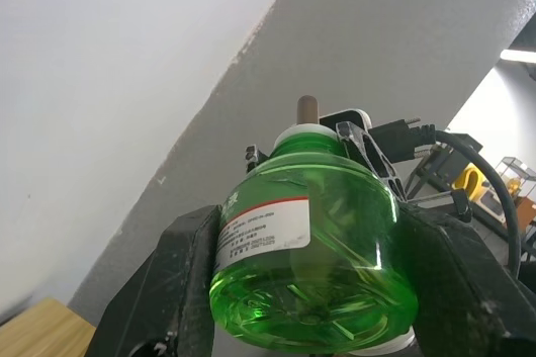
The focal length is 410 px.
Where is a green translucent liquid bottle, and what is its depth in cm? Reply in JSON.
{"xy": [307, 282], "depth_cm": 7.3}
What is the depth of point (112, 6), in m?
0.293
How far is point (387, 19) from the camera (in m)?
0.673
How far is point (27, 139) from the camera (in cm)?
29.3
